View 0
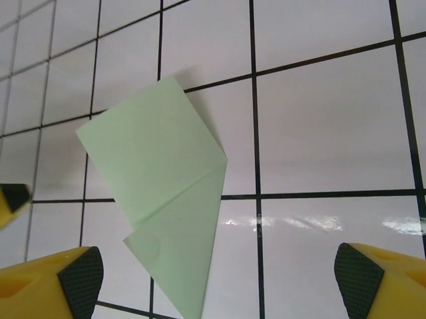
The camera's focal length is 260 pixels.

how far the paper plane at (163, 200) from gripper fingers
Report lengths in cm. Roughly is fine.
13 centimeters.
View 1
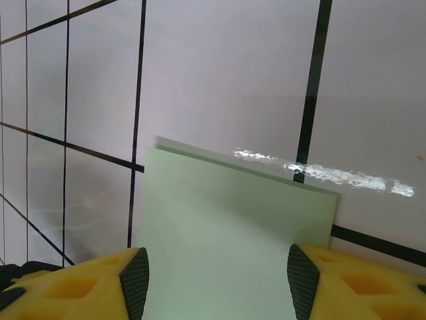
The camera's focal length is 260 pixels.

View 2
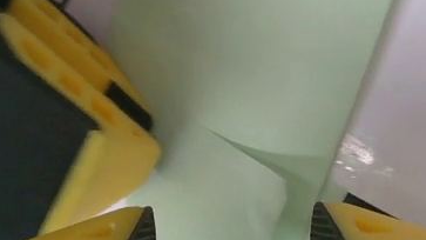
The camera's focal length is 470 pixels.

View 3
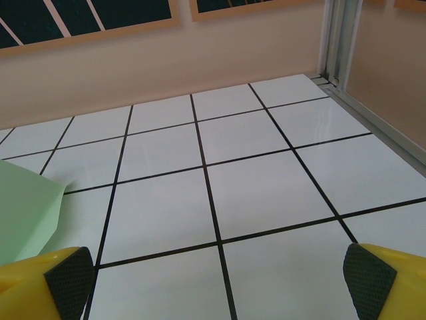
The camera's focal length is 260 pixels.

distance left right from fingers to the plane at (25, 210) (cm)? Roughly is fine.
18 centimeters to the left.
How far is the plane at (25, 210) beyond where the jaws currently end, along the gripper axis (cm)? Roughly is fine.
13 centimeters.
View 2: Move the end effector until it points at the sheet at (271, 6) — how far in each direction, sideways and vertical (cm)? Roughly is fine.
1 centimeter to the right; 2 centimeters up.
